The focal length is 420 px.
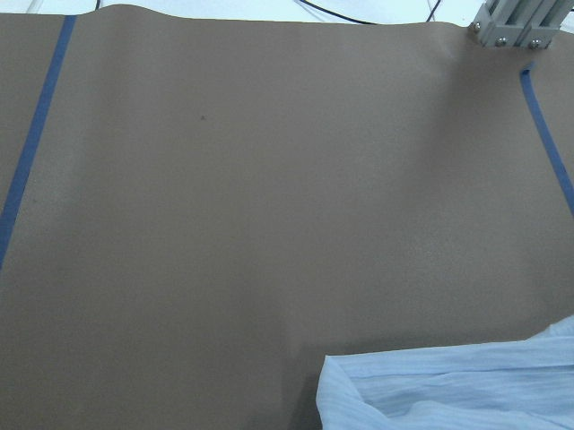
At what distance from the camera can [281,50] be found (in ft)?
1.200

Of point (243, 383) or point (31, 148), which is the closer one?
point (243, 383)

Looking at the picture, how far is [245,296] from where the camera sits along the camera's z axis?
25.9 cm

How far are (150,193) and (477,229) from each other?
231 millimetres

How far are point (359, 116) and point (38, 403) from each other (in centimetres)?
28.8

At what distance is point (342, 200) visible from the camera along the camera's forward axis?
298 millimetres

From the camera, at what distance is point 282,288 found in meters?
0.263

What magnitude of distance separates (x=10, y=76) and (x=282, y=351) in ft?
0.988

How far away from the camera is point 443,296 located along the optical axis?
269 millimetres

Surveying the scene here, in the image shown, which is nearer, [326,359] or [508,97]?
[326,359]

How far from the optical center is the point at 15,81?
0.327 metres

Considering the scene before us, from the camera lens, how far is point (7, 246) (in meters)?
0.263

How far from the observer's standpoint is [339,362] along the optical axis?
24.3 centimetres

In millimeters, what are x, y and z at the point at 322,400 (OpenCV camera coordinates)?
(19, 99, 225)

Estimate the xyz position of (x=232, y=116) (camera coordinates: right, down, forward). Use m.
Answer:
(-0.043, -0.079, 0.326)

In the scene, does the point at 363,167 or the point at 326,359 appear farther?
the point at 363,167

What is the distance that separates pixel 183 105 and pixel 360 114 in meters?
0.142
